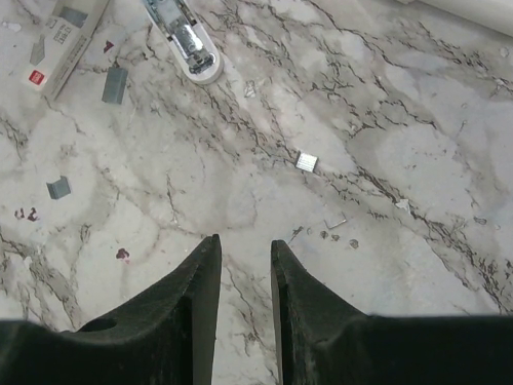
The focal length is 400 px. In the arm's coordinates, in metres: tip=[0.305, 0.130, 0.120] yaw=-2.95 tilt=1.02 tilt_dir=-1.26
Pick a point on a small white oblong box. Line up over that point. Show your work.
Small white oblong box: at (66, 35)
Where the gripper would land: (283, 250)
Offset right in the picture ≈ -0.149 m
Offset up in the picture ≈ 0.153 m
Picture right, in the arm's axes = (cos(yaw), sin(yaw)) = (cos(-2.95), sin(-2.95)) = (-0.982, -0.190)
Picture up, in the arm's axes = (-sin(yaw), cos(yaw)) = (0.190, -0.982)
Move = offset right · picture right + offset up · picture up = -0.149 · (-0.982, -0.190) + 0.153 · (0.190, -0.982) = (0.175, -0.122) m
Goal = tip + move = (0.305, 0.130) + (0.175, -0.122) = (0.480, 0.008) m
Distance to move = √(0.175² + (-0.122)²) = 0.213 m
Lined up to begin with (within 0.02 m)? 0.213 ≥ 0.02, so no
